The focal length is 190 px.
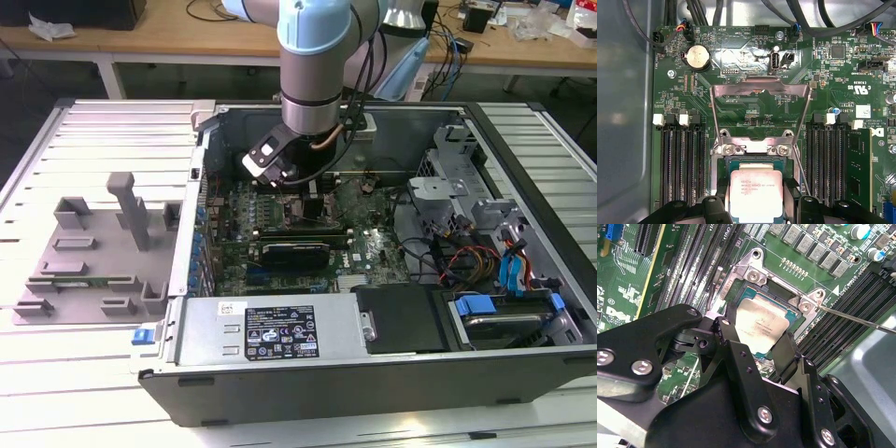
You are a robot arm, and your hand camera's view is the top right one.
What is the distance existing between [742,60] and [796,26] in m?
0.053

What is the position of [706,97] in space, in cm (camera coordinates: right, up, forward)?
(-3.5, 1.5, 16.3)

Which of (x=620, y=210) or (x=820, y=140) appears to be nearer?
(x=620, y=210)

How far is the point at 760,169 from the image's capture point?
15.2 centimetres

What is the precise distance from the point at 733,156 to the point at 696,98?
0.060 m

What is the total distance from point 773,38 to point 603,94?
135 mm

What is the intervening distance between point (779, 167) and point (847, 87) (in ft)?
0.307

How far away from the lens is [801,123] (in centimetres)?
16.3

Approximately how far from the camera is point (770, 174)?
15.0 cm

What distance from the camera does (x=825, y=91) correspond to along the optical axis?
16.4 centimetres

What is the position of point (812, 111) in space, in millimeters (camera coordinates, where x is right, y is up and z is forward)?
(59, 3, 163)

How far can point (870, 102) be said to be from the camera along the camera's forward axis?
164mm

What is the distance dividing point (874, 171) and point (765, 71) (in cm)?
13.1

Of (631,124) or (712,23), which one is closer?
(631,124)

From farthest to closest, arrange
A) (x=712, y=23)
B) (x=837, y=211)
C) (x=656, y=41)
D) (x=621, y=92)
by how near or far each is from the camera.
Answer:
(x=712, y=23) → (x=656, y=41) → (x=621, y=92) → (x=837, y=211)

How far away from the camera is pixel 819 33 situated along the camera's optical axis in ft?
0.506

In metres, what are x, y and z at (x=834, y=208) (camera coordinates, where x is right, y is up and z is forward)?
(0.049, -0.053, 0.102)

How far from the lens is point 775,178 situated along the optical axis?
15.0 cm

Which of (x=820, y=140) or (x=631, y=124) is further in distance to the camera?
(x=820, y=140)

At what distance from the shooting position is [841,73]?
0.539 ft

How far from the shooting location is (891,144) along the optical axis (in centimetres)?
16.2

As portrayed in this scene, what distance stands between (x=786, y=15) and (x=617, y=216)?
8.51 inches

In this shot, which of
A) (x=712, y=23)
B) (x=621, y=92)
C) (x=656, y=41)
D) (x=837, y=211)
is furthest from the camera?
(x=712, y=23)
